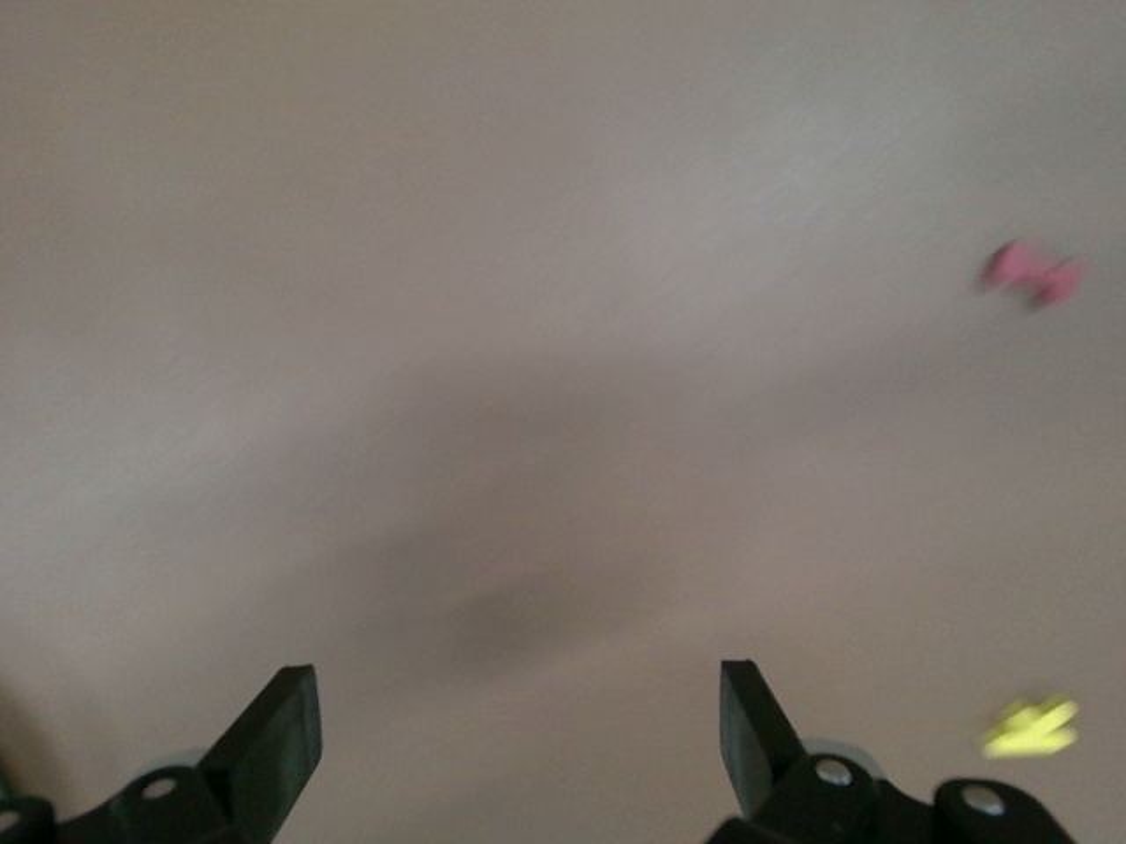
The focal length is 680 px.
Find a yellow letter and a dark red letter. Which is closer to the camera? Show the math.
Yellow letter: at (1030, 725), depth ≈ 31.9 cm
Dark red letter: at (1033, 275), depth ≈ 28.8 cm
Depths: 28.8 < 31.9
Closer: dark red letter
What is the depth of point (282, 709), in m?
0.128
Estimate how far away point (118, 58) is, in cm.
29.9
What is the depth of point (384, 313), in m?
0.309
